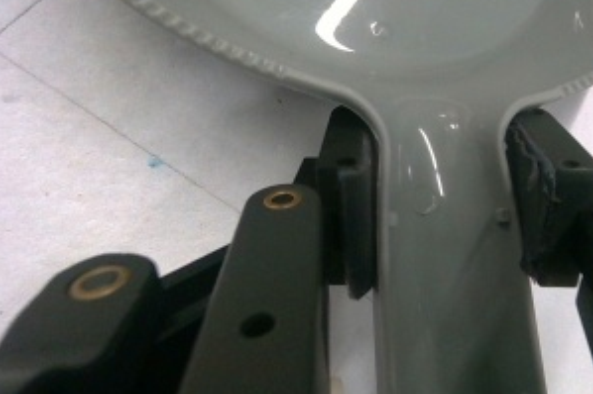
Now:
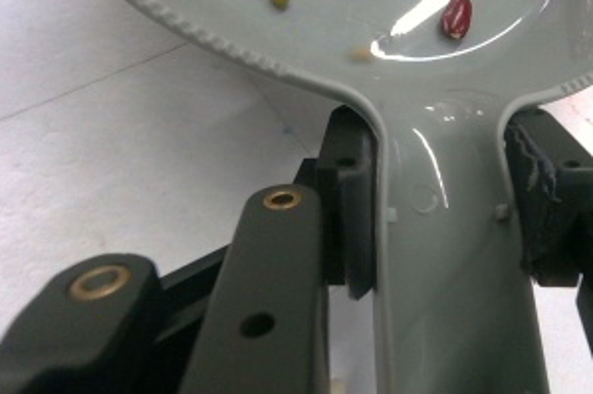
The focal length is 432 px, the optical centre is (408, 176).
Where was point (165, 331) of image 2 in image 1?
on the gripper
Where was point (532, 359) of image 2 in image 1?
on the gripper
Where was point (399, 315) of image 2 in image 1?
moved
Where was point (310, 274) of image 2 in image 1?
on the gripper
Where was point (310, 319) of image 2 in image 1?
on the gripper
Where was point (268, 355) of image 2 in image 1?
on the gripper
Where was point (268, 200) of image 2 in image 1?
on the gripper
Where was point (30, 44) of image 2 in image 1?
out of view
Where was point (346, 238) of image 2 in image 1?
on the gripper
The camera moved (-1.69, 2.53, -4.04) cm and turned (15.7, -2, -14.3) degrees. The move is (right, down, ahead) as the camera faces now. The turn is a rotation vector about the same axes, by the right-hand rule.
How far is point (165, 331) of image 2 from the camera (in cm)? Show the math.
Match in image 1: it moves with the camera, so can't triangulate
Estimated depth ~ 5.7 cm
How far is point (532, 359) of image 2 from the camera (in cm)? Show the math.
Match in image 1: it moves with the camera, so can't triangulate
Estimated depth ~ 7.5 cm
